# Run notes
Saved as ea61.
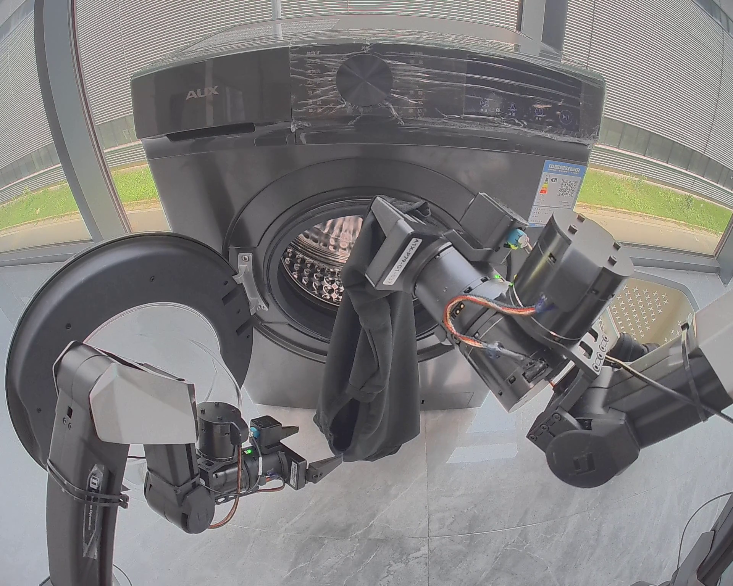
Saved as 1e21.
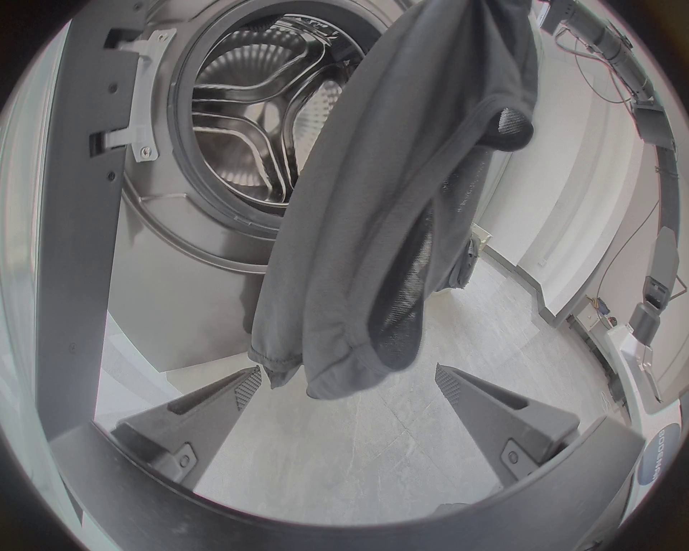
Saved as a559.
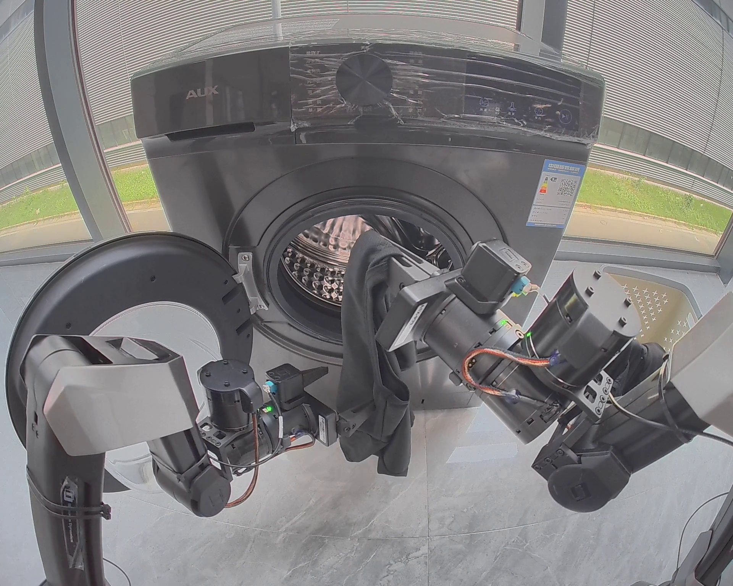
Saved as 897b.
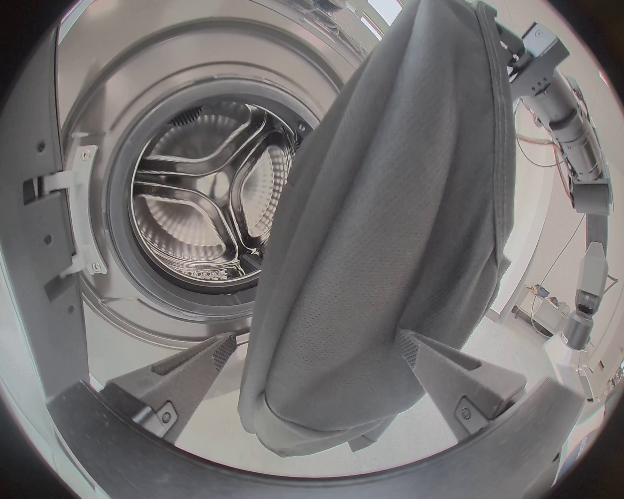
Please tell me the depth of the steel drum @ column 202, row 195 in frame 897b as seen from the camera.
Around 0.369 m
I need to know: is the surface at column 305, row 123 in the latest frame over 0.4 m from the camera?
No
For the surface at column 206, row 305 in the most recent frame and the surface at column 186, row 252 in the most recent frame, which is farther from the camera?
The surface at column 186, row 252 in the most recent frame
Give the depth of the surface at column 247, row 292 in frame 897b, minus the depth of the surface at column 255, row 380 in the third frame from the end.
0.200 m
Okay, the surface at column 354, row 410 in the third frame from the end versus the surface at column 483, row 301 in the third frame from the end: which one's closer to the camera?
The surface at column 354, row 410 in the third frame from the end
